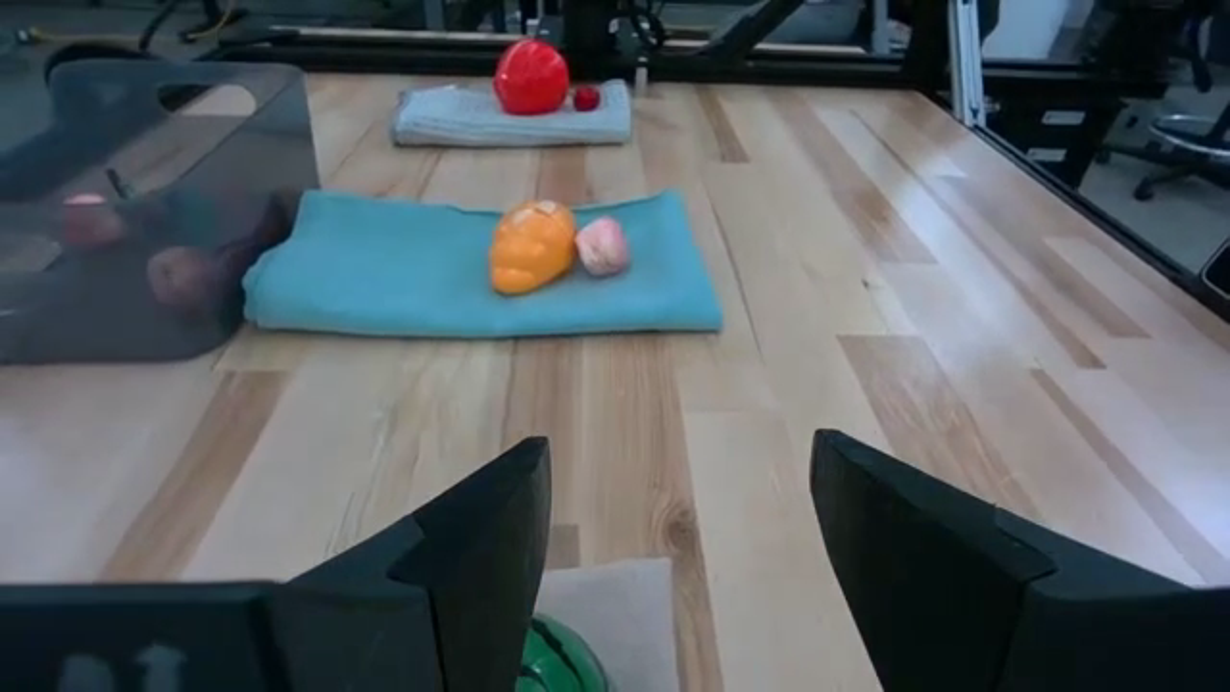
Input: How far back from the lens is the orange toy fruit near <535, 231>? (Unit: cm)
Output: 32.4 centimetres
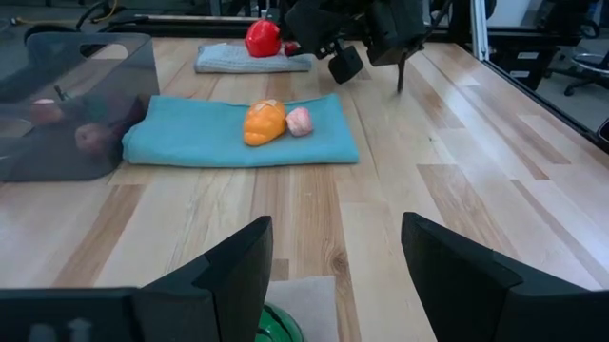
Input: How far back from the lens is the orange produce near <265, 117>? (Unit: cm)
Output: 32.4 centimetres
